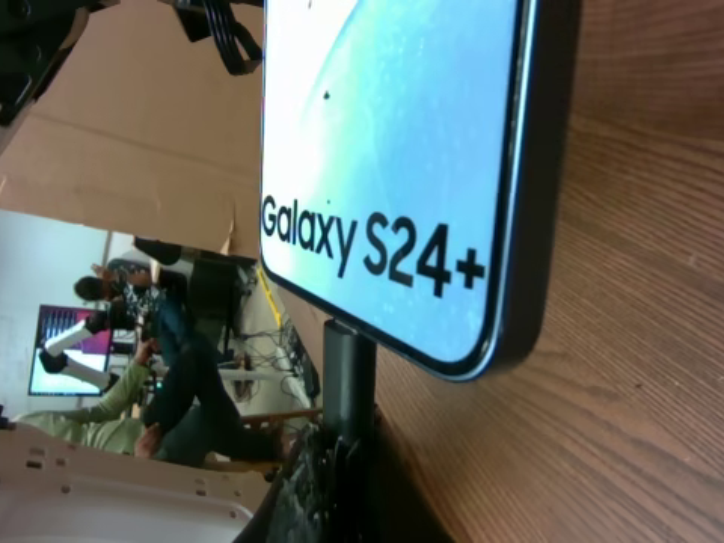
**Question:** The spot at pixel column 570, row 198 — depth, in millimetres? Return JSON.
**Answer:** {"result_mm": 379}

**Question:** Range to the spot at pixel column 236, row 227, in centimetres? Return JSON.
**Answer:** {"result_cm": 86.0}

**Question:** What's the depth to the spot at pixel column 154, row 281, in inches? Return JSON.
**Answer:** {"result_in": 146.9}

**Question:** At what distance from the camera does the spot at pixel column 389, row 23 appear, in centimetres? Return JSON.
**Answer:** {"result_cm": 8.7}

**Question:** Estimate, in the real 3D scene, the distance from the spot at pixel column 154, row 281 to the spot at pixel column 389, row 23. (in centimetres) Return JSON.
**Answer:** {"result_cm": 398.0}

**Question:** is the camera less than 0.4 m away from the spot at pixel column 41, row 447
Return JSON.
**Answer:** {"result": true}

